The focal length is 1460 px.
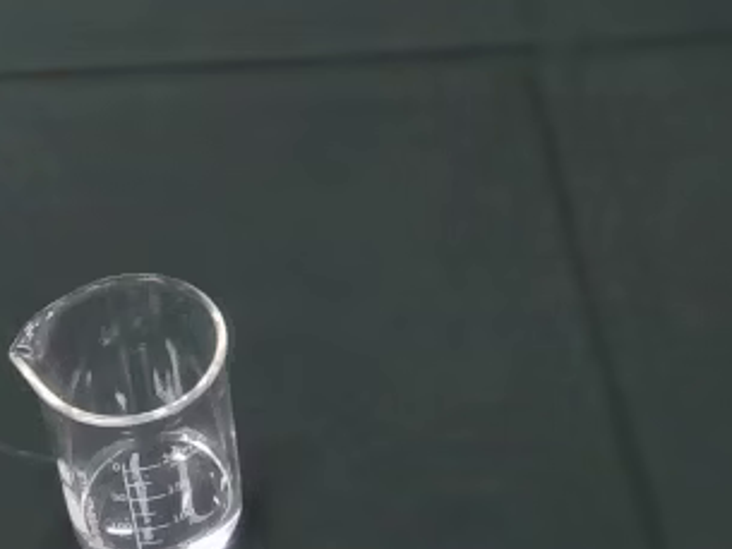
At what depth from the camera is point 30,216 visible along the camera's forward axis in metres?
0.685

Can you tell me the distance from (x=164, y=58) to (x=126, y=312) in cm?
26.8

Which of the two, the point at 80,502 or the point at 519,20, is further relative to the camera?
the point at 519,20

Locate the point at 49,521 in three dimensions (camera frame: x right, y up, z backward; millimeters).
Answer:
(-120, -94, -566)

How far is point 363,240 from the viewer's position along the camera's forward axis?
670mm

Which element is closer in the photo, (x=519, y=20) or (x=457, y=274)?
(x=457, y=274)

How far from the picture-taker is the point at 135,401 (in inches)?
21.65

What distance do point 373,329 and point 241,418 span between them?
7.1cm

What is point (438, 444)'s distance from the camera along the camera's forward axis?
0.588 metres

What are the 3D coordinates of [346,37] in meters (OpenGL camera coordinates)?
(-0.010, 0.128, -0.779)

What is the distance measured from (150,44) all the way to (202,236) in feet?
0.500

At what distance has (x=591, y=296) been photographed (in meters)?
0.643

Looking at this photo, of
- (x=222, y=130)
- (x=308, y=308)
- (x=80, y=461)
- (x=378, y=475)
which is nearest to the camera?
(x=80, y=461)

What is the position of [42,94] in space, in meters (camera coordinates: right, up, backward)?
(-0.165, 0.092, -0.748)

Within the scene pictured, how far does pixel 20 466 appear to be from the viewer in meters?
0.585

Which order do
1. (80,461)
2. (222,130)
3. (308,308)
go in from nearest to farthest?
(80,461) → (308,308) → (222,130)

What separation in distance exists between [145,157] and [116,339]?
195 millimetres

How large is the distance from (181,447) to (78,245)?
0.192m

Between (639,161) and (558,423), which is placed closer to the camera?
(558,423)

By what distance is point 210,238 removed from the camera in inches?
26.49

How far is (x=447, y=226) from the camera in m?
0.675

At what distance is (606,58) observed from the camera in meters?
0.763

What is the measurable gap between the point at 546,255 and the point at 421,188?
0.072 meters
